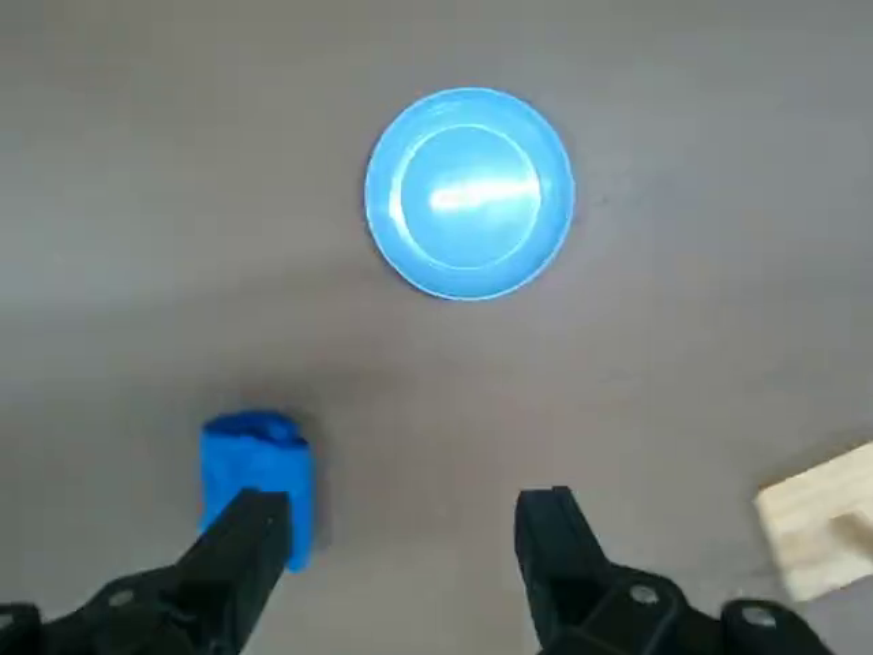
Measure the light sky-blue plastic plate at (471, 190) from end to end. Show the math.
Actual size ~ 19.6 cm
Edges: (469, 89), (469, 299)
Apparent size = 299 - 89 = 210 px
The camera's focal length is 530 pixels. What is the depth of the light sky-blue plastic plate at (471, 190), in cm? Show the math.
Distance = focal length * actual size / apparent size = 530 * 19.6 / 210 = 49.5 cm
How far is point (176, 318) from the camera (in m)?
0.53
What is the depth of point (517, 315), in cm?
54.9
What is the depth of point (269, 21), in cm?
48.5
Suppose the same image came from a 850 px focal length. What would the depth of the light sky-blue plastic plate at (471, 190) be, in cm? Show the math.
Distance = focal length * actual size / apparent size = 850 * 19.6 / 210 = 79.3 cm
